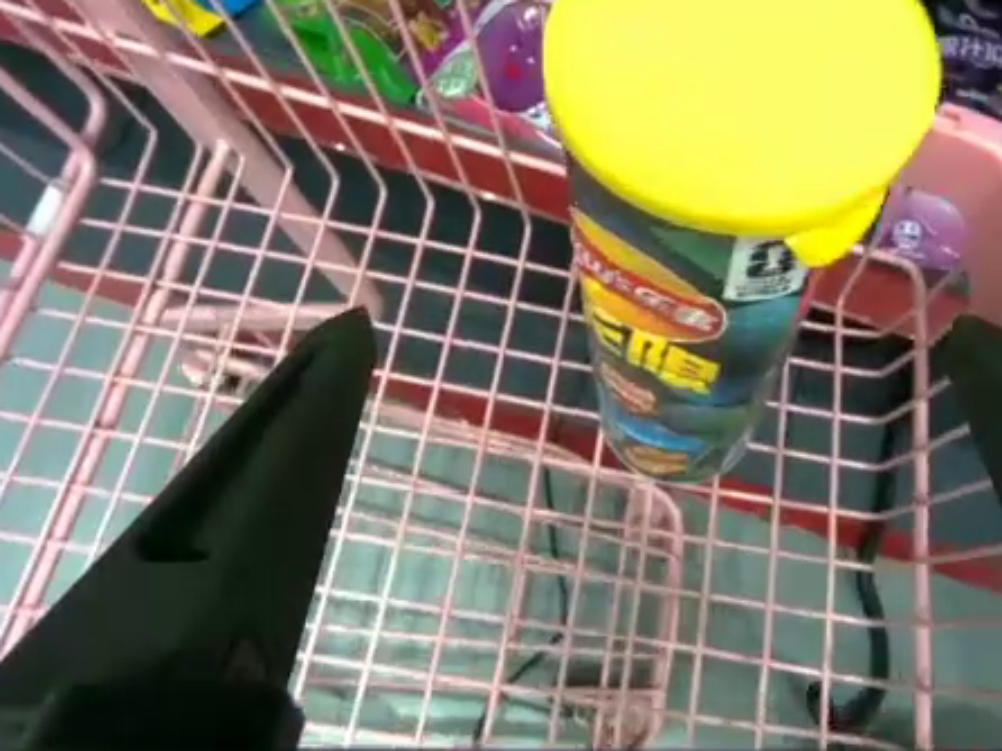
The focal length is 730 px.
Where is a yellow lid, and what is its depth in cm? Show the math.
Location: (742, 66)
Edges: (551, 109), (933, 109)
Size in the image = 933 − 551 = 382 px
Actual size ≈ 6.5 cm
Distance from the camera = focal length × actual size ÷ size in the image = 730 × 6.5 ÷ 382 = 12.4 cm
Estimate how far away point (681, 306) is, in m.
0.153
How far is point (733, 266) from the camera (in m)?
0.133
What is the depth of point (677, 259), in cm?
13.6
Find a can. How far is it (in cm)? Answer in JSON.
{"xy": [738, 154], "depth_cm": 12.0}
